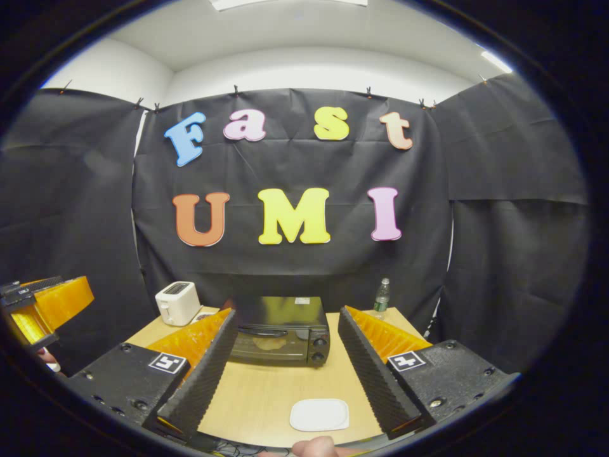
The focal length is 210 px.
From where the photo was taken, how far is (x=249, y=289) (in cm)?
94.9

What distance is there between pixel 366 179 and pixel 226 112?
867 mm

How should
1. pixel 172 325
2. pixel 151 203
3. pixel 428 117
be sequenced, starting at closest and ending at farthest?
1. pixel 172 325
2. pixel 151 203
3. pixel 428 117

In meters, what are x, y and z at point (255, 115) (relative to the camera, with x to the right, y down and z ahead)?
(-0.242, -0.693, 0.905)

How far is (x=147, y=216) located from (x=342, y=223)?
0.982 metres

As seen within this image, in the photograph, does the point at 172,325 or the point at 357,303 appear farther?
the point at 357,303

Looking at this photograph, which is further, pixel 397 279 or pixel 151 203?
pixel 397 279

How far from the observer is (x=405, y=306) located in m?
1.002

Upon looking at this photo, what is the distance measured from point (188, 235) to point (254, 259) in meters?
0.364

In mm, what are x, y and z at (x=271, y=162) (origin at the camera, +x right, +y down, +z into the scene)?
(-159, -370, 944)

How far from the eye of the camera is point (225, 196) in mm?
928

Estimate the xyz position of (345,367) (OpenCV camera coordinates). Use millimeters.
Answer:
(144, 495, 486)

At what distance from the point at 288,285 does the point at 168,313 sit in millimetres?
584

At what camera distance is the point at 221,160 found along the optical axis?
91.4 cm

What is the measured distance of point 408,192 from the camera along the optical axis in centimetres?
97.3

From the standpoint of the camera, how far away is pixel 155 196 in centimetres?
80.1

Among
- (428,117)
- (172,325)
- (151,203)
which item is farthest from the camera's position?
(428,117)

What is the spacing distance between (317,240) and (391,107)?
105.6cm

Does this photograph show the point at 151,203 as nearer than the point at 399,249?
Yes

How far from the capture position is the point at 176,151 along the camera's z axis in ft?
2.767

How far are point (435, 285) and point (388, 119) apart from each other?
1.159 metres

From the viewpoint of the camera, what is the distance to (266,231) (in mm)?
964

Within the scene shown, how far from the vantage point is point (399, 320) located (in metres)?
0.739
